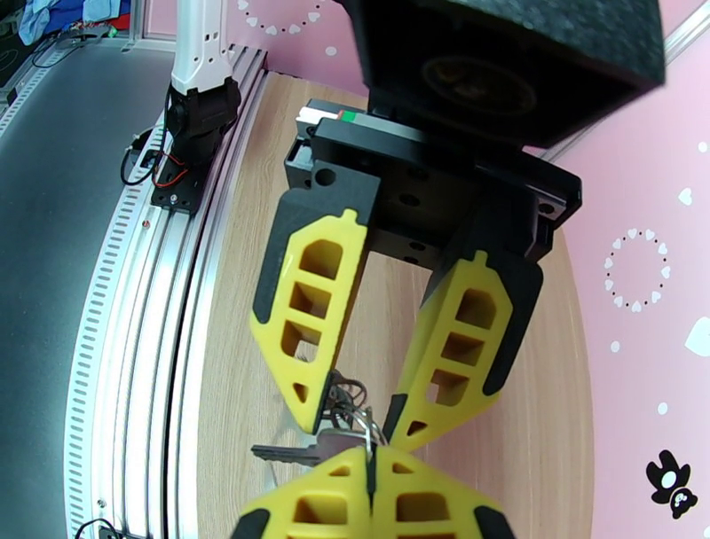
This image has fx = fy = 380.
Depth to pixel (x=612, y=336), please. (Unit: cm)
Approx. 62.1 centimeters.
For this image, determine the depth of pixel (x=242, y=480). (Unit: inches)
Approx. 13.6 inches.
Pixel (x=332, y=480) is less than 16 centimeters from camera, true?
Yes.
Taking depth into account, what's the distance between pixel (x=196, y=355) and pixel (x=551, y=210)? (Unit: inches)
Approx. 15.4 inches.
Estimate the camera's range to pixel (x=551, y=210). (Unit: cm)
Approx. 11.4 centimeters.
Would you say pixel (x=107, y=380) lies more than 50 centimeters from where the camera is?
No.
